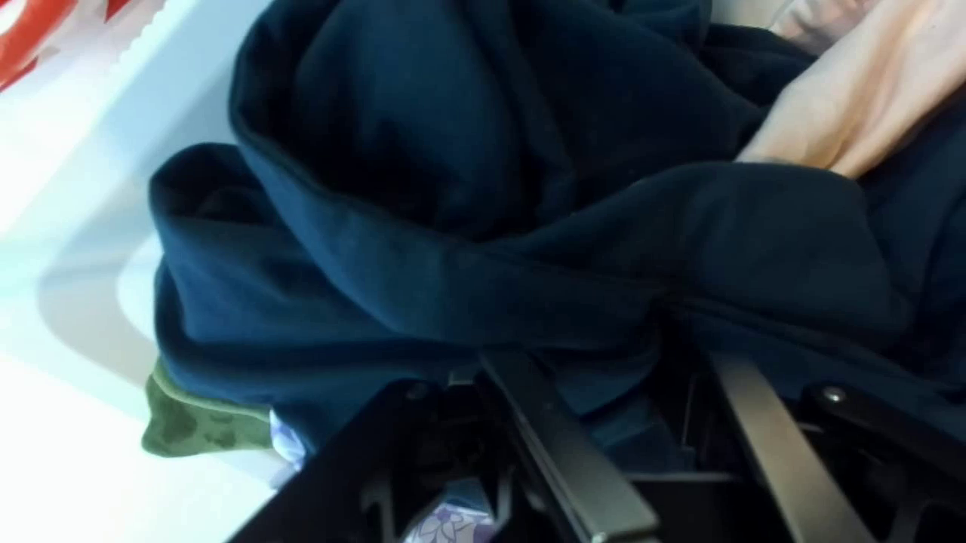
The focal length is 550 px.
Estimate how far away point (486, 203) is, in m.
0.128
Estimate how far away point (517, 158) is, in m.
0.128
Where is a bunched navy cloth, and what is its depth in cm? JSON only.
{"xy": [423, 278], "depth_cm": 11.5}
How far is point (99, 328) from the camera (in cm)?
23.3
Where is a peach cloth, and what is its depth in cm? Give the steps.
Pixel: (846, 106)
Edges: (825, 52), (906, 138)
Apparent size = sqrt((906 - 825)^2 + (138 - 52)^2) = 118 px
Actual size ≈ 3.8 cm
Depth = focal length * actual size / apparent size = 550 * 3.8 / 118 = 17.7 cm
